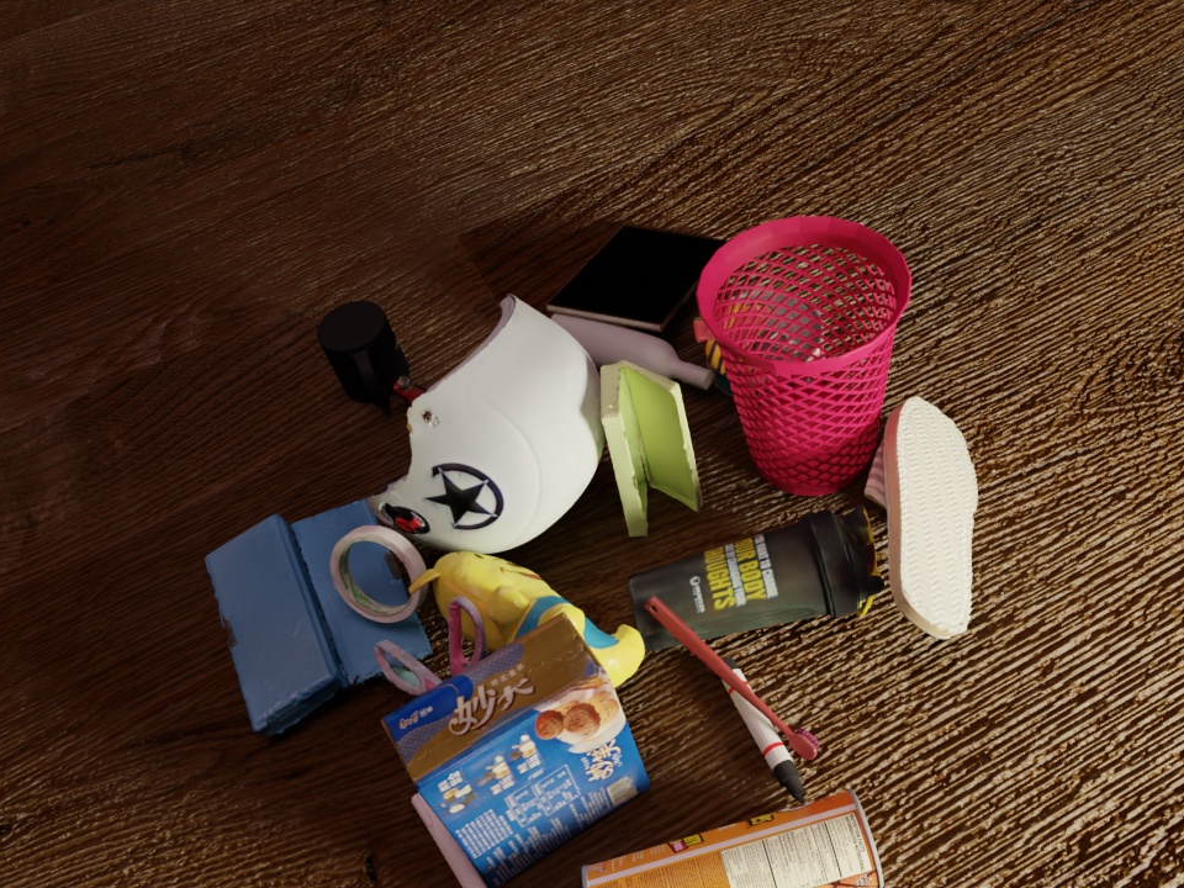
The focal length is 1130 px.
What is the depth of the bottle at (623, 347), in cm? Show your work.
Edge pixels: (552, 316), (715, 381)
Real span across the view ≈ 19.2 cm
Apparent span = √((715 - 552)² + (381 - 316)²) = 175 px
Distance = focal length × real span / apparent span = 1130 × 19.2 / 175 = 124.0 cm
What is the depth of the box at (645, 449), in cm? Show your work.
Edge pixels: (610, 364), (646, 535)
Real span across the view ≈ 16.5 cm
Apparent span = √((646 - 610)² + (535 - 364)²) = 175 px
Distance = focal length × real span / apparent span = 1130 × 16.5 / 175 = 106.5 cm
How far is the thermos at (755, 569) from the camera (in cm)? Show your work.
Edge pixels: (631, 600), (875, 556)
Real span across the view ≈ 22.3 cm
Apparent span = √((875 - 631)² + (600 - 556)²) = 248 px
Distance = focal length × real span / apparent span = 1130 × 22.3 / 248 = 101.6 cm
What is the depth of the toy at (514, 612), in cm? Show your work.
Edge pixels: (431, 567), (630, 677)
Real span across the view ≈ 19.8 cm
Apparent span = √((630 - 431)² + (677 - 567)²) = 227 px
Distance = focal length × real span / apparent span = 1130 × 19.8 / 227 = 98.6 cm
